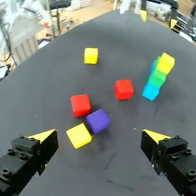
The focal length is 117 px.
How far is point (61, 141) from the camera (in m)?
0.189
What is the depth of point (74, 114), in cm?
20.4
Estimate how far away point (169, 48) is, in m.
0.414
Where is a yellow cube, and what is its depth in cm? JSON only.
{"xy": [78, 135], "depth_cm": 17.1}
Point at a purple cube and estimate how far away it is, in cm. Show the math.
Position in the image: (98, 120)
Opposite edges: (89, 126), (107, 115)
Apparent size = sqrt((107 - 89)^2 + (126 - 115)^2) = 21 px
Real size ≈ 3.6 cm
Distance from the camera = focal length * real size / apparent size = 117 * 3.6 / 21 = 20.1 cm
